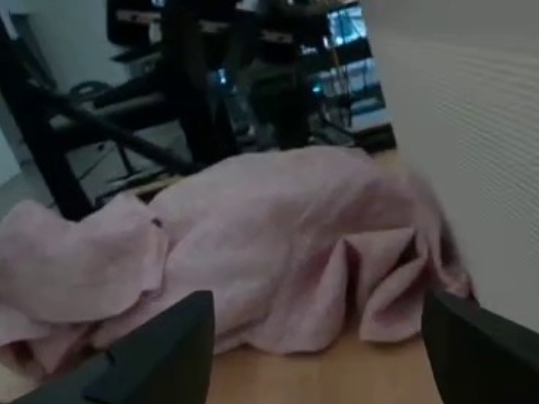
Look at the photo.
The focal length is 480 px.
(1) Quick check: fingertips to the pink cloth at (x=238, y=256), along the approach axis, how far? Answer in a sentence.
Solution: The gripper's remaining advance to be level with the pink cloth at (x=238, y=256) is 0.244 meters.
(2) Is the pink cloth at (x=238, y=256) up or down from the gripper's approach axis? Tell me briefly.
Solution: You'd move down.
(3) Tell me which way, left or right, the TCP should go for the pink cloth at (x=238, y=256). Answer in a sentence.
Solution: The lateral correction needed for the pink cloth at (x=238, y=256) is to the left.
